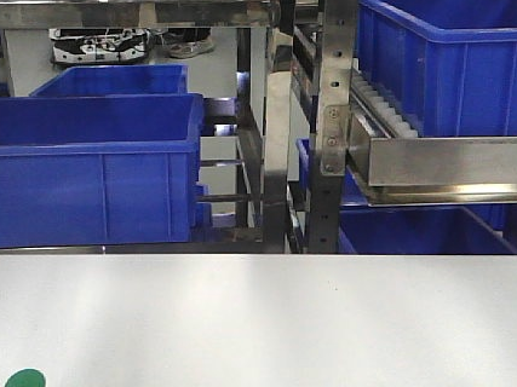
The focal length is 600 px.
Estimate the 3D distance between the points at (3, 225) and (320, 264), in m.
0.506
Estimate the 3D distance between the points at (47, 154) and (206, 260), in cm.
29.3
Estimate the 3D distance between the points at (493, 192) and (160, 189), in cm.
49.9
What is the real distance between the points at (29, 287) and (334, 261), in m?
0.422
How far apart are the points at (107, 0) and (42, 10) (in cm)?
8.9
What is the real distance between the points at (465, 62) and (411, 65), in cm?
11.6
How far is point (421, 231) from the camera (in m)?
1.455
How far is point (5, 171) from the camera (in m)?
0.927
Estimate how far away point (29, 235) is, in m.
0.952
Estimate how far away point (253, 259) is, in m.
0.850
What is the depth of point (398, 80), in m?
0.983
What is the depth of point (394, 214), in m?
1.439
